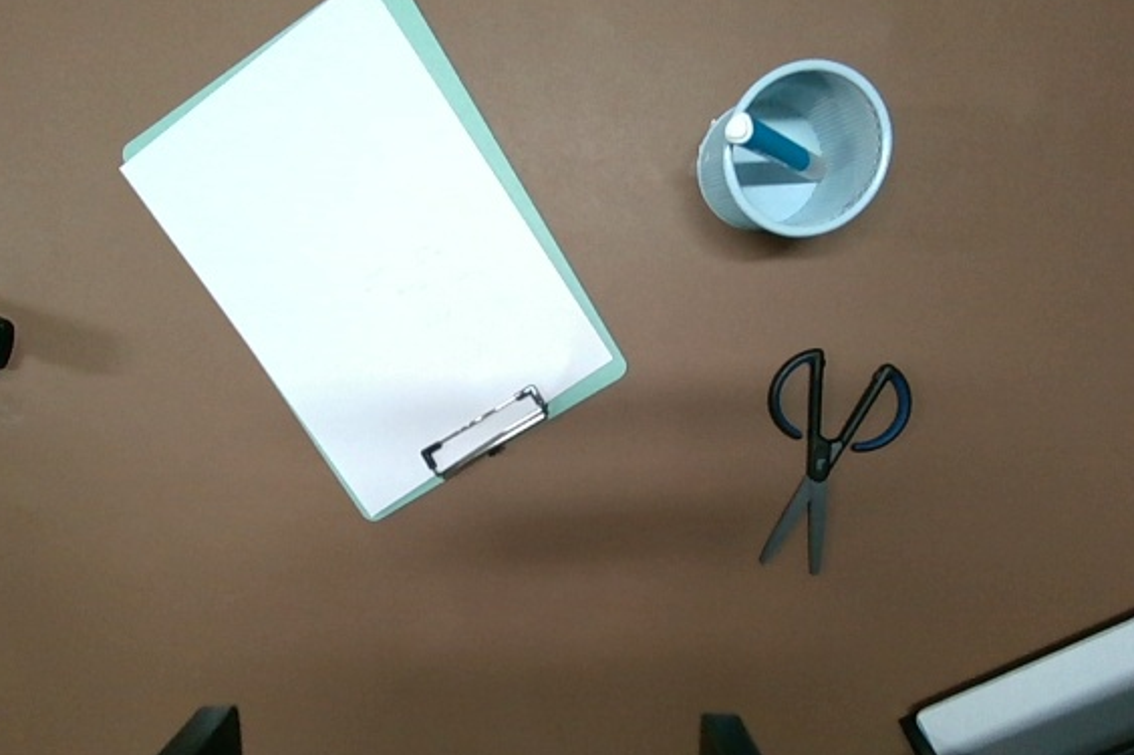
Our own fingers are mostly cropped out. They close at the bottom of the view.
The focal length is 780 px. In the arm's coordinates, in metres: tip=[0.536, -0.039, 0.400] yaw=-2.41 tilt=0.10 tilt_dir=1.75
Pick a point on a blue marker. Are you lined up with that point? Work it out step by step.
Blue marker: pixel (746, 131)
Where the gripper would land: (537, 421)
Error right in the picture: about 0.114 m
Error up in the picture: about 0.172 m
Picture right, in the arm's axes = (cos(yaw), sin(yaw)) = (cos(-2.41), sin(-2.41)) = (-0.744, -0.668)
Picture up, in the arm's axes = (-sin(yaw), cos(yaw)) = (0.668, -0.744)
Move = error right * picture right + error up * picture up = 0.114 * (-0.744, -0.668) + 0.172 * (0.668, -0.744) = (0.030, -0.204) m
Goal = tip + move = (0.536, -0.039) + (0.030, -0.204) = (0.566, -0.243) m
Length of the move = sqrt(0.030^2 + (-0.204)^2) = 0.206 m
Lined up (within 0.02 m)? 0.206 >= 0.02, so no
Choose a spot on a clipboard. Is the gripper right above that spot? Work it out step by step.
Clipboard: pixel (337, 192)
Where the gripper would land: (537, 421)
Error right in the picture: about -0.135 m
Error up in the picture: about 0.156 m
Picture right, in the arm's axes = (cos(yaw), sin(yaw)) = (cos(-2.41), sin(-2.41)) = (-0.744, -0.668)
Picture up, in the arm's axes = (-sin(yaw), cos(yaw)) = (0.668, -0.744)
Move = error right * picture right + error up * picture up = -0.135 * (-0.744, -0.668) + 0.156 * (0.668, -0.744) = (0.205, -0.026) m
Goal = tip + move = (0.536, -0.039) + (0.205, -0.026) = (0.741, -0.065) m
Length of the move = sqrt(0.205^2 + (-0.026)^2) = 0.207 m
Lined up (within 0.02 m)? 0.207 >= 0.02, so no
